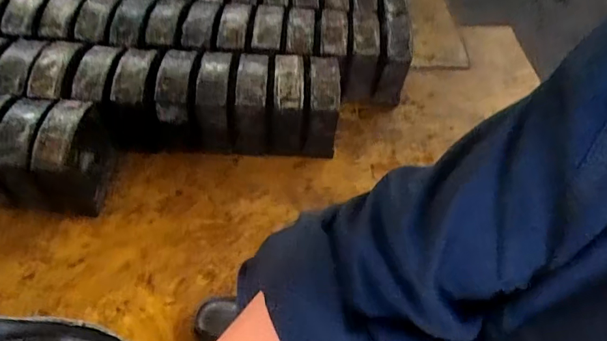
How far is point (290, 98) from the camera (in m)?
0.946
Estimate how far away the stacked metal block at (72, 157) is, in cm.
88.1
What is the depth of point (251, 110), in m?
0.966
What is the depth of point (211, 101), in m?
0.955
